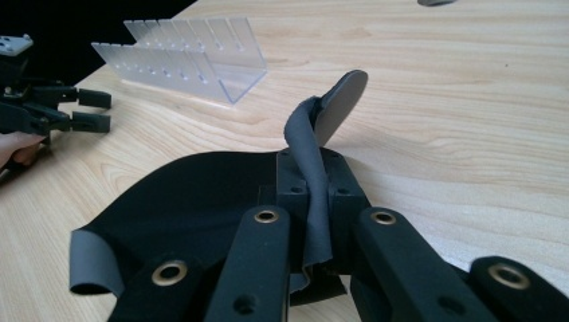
Q1. Can you tell if the spot at 376,255 is closer to the camera than the spot at 55,161?
1) Yes
2) No
A1. 1

Q2. Which of the spot at 469,23 and the spot at 436,247 is at the greater distance from the camera?
1) the spot at 469,23
2) the spot at 436,247
A2. 1

Q3. So how far is the spot at 55,161 from the spot at 436,247?
1) 65.5 cm
2) 98.2 cm
3) 147.4 cm
4) 43.6 cm
A3. 4

Q4. What distance is the spot at 256,90 from the camera at?
1) 17.7 cm
2) 32.7 cm
3) 60.6 cm
4) 9.5 cm
A4. 2

